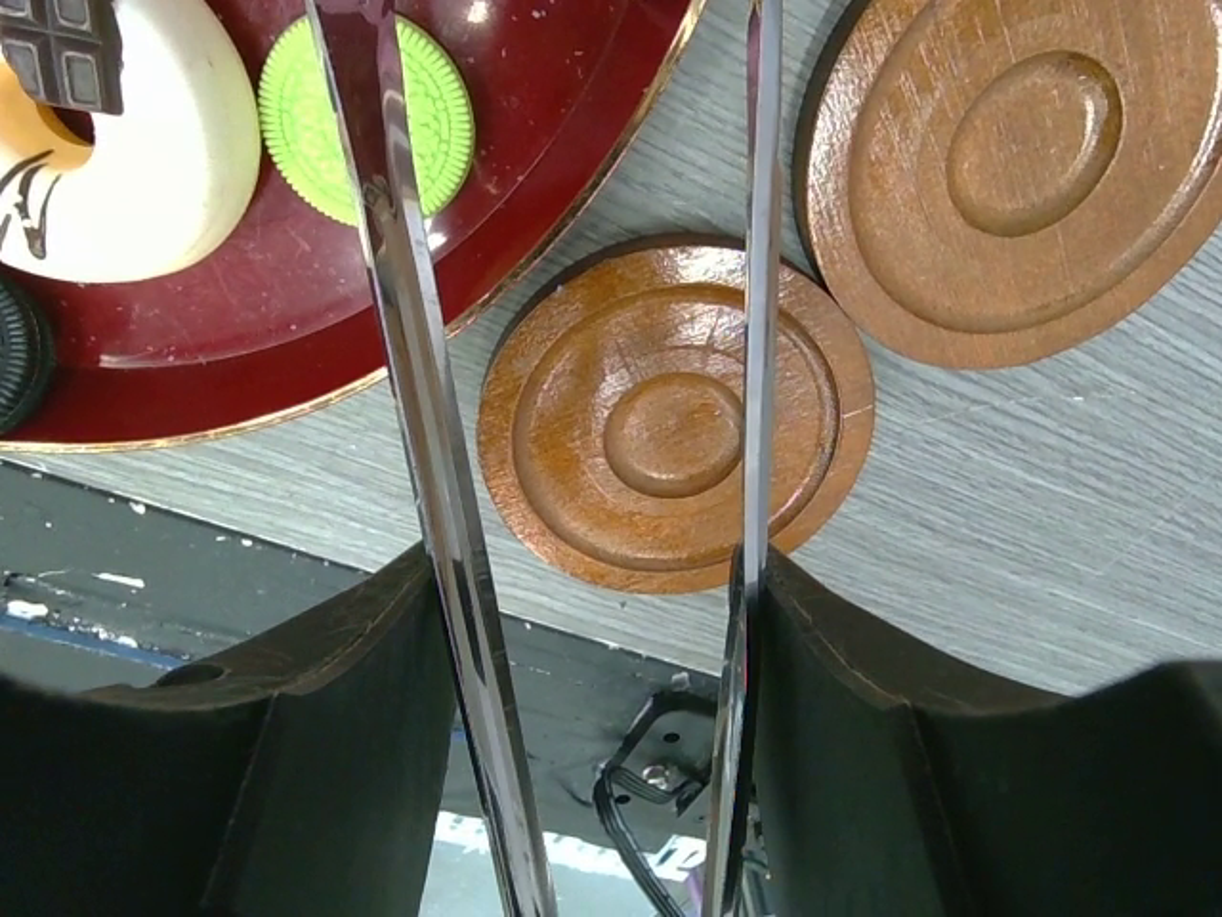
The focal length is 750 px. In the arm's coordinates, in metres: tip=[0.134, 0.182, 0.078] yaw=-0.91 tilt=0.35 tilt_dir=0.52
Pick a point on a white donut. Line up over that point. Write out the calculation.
White donut: pixel (142, 205)
Going straight down, the gripper lands at: (592, 411)
Offset right in the picture ≈ -0.086 m
Offset up in the picture ≈ 0.060 m
Picture right, in the arm's axes = (cos(yaw), sin(yaw)) = (cos(-0.91), sin(-0.91)) = (0.614, -0.790)
Picture up, in the arm's axes = (-sin(yaw), cos(yaw)) = (0.790, 0.614)
Move = offset right · picture right + offset up · picture up = -0.086 · (0.614, -0.790) + 0.060 · (0.790, 0.614) = (-0.005, 0.105) m
New position = tip + move = (0.134, 0.182) + (-0.005, 0.105) = (0.129, 0.287) m
Length of the move = √((-0.005)² + 0.105²) = 0.105 m
Lined up before moving (within 0.02 m)? 0.105 ≥ 0.02, so no
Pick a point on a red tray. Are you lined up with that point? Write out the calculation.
Red tray: pixel (252, 339)
Going straight down, the gripper lands at: (592, 411)
Offset right in the picture ≈ -0.086 m
Offset up in the picture ≈ 0.021 m
Picture right, in the arm's axes = (cos(yaw), sin(yaw)) = (cos(-0.91), sin(-0.91)) = (0.614, -0.790)
Picture up, in the arm's axes = (-sin(yaw), cos(yaw)) = (0.790, 0.614)
Move = offset right · picture right + offset up · picture up = -0.086 · (0.614, -0.790) + 0.021 · (0.790, 0.614) = (-0.036, 0.081) m
New position = tip + move = (0.134, 0.182) + (-0.036, 0.081) = (0.098, 0.263) m
Length of the move = √((-0.036)² + 0.081²) = 0.089 m
Lined up (within 0.02 m)? 0.089 ≥ 0.02, so no
